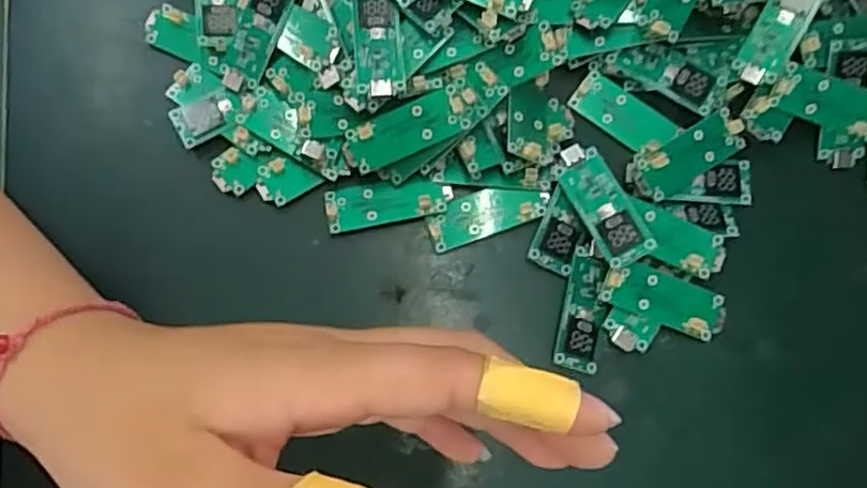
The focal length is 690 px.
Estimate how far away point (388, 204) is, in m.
0.28
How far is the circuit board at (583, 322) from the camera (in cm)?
27.1
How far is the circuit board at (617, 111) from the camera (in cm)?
28.8
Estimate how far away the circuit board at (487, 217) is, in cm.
28.1
